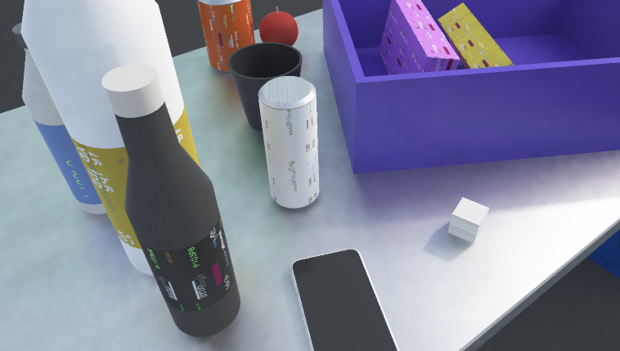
deeper object, the box at (414, 40) vs the bottle at (172, 207)	the box
the box at (414, 40)–the can at (225, 21) distance	26.3 cm
the bottle at (172, 207) distance from the surface at (110, 240)	21.8 cm
measured depth of the surface at (334, 310)	40.3 cm
greater camera distance (the can at (225, 21), the surface at (110, 240))	the can at (225, 21)
deeper of the surface at (271, 197) and the surface at (114, 62)	the surface at (271, 197)
camera-to-surface at (545, 146) distance	54.0 cm
